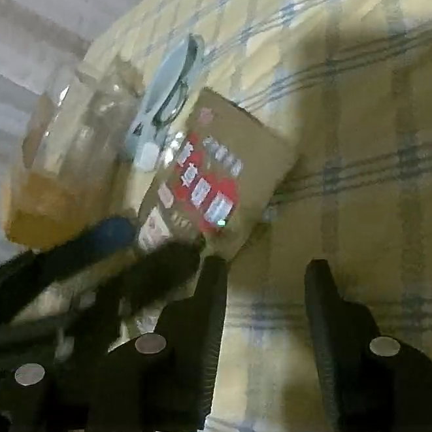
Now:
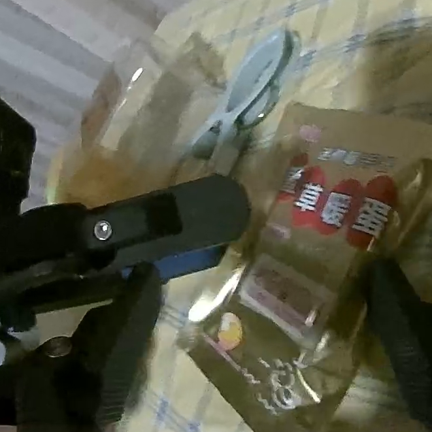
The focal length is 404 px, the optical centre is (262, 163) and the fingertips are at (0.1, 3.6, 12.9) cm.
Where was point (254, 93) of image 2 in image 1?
[166, 93]
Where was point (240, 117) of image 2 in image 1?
[157, 116]
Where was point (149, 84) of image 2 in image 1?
[81, 107]
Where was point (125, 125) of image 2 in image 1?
[62, 144]
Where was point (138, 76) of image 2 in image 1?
[66, 97]
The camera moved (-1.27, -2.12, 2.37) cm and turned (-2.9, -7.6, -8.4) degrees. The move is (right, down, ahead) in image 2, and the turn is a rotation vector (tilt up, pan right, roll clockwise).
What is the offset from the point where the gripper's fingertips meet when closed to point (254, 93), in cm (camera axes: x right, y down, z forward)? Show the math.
Same point in image 1: (166, 93)
Lens distortion: small
With the camera's turn undone = (166, 93) rotated by (2.9, 7.6, 8.4) degrees = (233, 64)
Parallax in y = 64 - 93 = -29 px
Pixels from centre = 64 - 163 = -99 px
Depth = (focal length · move down - pixels from centre · move ahead) / parallax = (404 · (-2.12) - (-99) · 2.37) / (-29) = (-856.48 - (-234.63)) / (-29) = -621.85 / (-29) = 21.4 cm
Right of the camera = (x - centre x) · depth / focal length = (254 - 262) · 21.4 / 404 = -0.4 cm
Down from the camera = (y - centre y) · depth / focal length = (93 - 163) · 21.4 / 404 = -3.7 cm
From the fingertips = (right, down, depth) - fingertips = (-0.4, -3.7, 21.4) - (0.1, 3.6, 12.9) = (-0.5, -7.3, 8.5) cm
If I closed now, would that point be between the fingertips? no
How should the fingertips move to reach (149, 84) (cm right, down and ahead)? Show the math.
Same point in image 1: (81, 107)
Lens distortion: too large to triangulate
Depth by eye ≈ 20.4 cm
Right of the camera ≈ -5.9 cm
Down from the camera ≈ -4.2 cm
From the fingertips = (right, down, depth) - fingertips = (-5.9, -4.2, 20.4) - (0.1, 3.6, 12.9) = (-6.0, -7.8, 7.5) cm
If I closed now, would that point be between the fingertips? no
